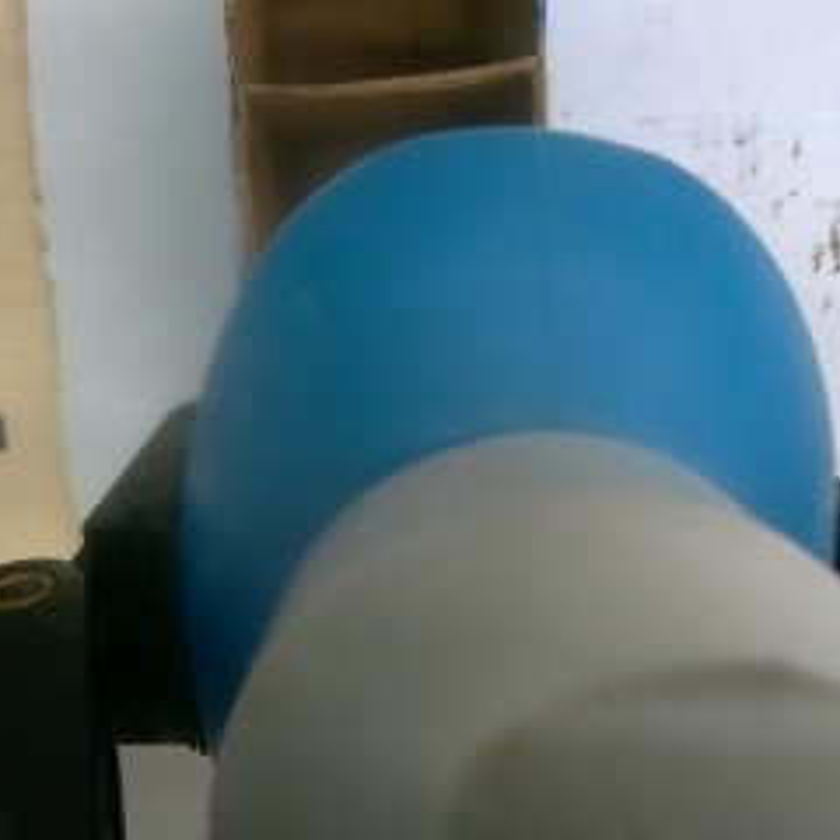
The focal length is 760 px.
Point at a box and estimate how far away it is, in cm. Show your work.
Location: (390, 85)
Edges: (237, 131), (541, 118)
Apparent span = √((541 − 237)² + (131 − 118)²) = 304 px
Physical span ≈ 9.8 cm
Depth = focal length × physical span / apparent span = 760 × 9.8 / 304 = 24.5 cm
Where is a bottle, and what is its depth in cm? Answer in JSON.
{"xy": [512, 334], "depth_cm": 7.9}
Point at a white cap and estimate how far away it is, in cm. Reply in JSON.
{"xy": [582, 670], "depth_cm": 5.2}
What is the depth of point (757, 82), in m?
0.396
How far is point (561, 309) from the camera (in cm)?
8.0
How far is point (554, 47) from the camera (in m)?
0.390
